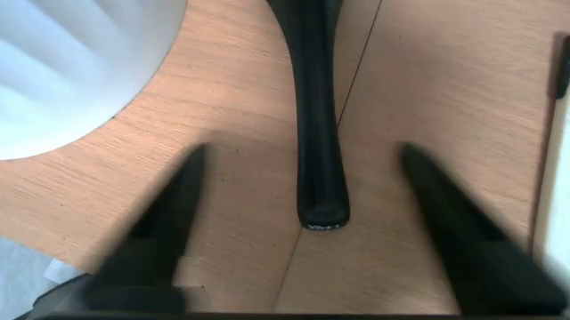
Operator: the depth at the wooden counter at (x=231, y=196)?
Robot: 0.135 m.
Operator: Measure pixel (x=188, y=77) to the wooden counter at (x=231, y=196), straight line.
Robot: 0.065 m.
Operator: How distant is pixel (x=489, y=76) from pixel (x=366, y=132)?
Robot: 0.061 m.
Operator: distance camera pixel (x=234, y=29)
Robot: 0.154 m.
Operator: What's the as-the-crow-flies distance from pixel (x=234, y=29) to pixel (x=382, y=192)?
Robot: 0.113 m.
